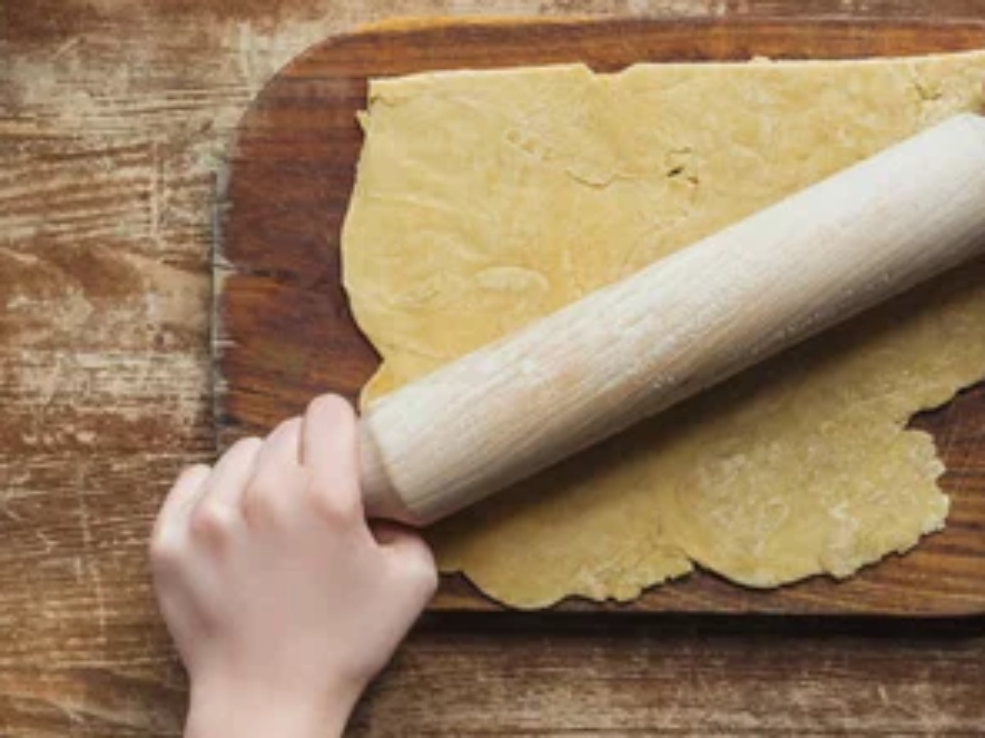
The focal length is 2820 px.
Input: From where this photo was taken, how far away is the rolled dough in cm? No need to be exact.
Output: roughly 97 centimetres
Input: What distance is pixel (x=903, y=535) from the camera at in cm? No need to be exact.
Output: roughly 97 centimetres
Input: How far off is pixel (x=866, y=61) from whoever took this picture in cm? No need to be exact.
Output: roughly 97 centimetres
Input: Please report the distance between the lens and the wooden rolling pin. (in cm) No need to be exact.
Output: roughly 92 centimetres
